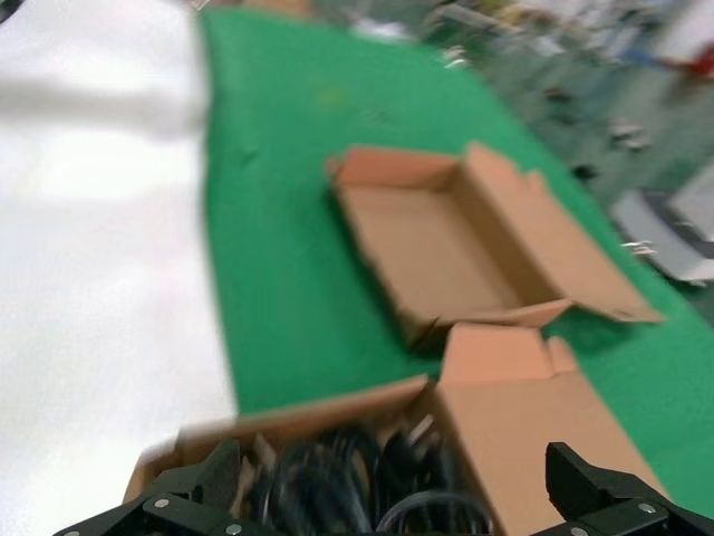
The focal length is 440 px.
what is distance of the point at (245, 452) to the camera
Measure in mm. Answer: roughly 286 millimetres
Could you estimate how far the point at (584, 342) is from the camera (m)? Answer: roughly 0.514 metres
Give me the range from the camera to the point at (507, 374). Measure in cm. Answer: roughly 39.4 centimetres
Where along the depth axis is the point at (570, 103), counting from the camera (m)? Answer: roughly 3.969 metres
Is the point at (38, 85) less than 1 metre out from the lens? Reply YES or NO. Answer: YES
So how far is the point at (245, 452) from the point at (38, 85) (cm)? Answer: roughly 48.8 centimetres
